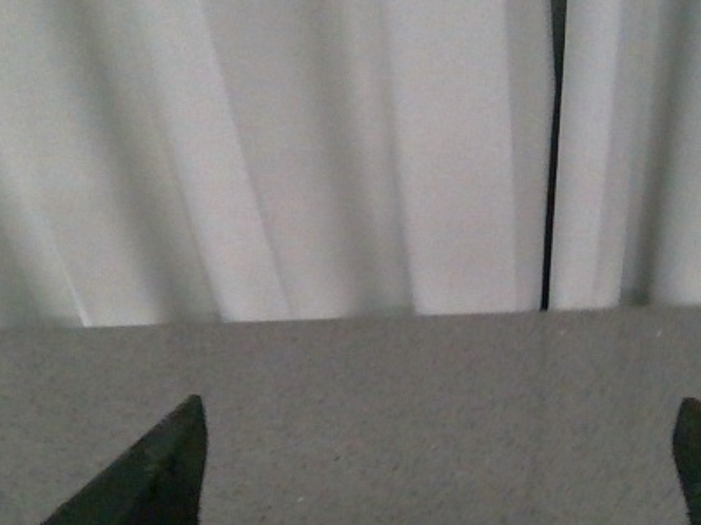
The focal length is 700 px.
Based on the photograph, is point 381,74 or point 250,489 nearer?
point 250,489

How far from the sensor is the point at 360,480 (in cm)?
51.0

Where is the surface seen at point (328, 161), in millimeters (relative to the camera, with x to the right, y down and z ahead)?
(-18, -87, 595)

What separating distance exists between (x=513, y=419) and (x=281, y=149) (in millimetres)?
286

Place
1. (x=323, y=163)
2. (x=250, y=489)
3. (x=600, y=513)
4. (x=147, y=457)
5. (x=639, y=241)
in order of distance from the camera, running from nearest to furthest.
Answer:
(x=147, y=457)
(x=600, y=513)
(x=250, y=489)
(x=323, y=163)
(x=639, y=241)

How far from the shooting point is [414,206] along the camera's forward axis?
0.602 meters

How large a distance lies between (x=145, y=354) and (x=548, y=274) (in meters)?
0.390

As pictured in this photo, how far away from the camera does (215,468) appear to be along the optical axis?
1.770 ft

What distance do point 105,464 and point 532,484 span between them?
1.089ft

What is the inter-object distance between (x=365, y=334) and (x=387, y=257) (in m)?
0.078

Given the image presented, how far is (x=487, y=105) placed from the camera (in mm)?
531

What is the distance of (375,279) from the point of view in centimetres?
68.6

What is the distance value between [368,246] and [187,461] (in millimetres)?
574

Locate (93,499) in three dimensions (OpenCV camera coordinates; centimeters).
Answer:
(-2.9, 2.7, 7.8)

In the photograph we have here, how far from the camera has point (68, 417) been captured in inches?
24.04

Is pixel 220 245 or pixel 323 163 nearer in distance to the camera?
pixel 323 163

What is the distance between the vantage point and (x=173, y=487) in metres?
0.087

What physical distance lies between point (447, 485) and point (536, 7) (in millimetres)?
352

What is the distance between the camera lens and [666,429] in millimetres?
510

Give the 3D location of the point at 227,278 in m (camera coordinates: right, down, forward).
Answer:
(-0.118, 0.015, 0.674)

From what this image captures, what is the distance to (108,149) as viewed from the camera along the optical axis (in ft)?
1.999

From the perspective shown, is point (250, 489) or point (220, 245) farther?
point (220, 245)

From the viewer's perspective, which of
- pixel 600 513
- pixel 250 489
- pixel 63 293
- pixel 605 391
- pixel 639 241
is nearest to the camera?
pixel 600 513
